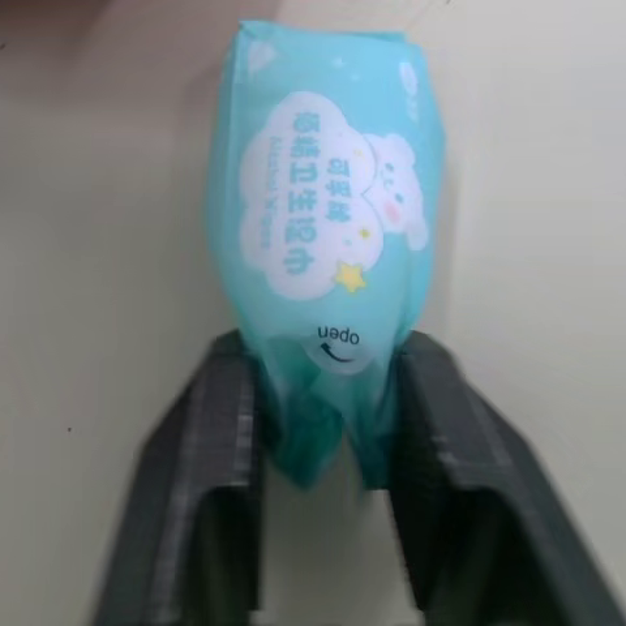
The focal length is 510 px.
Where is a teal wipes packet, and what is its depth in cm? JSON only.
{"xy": [324, 236], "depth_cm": 8.1}
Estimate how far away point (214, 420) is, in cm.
6.7
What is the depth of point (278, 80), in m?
0.095
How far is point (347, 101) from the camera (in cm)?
9.3
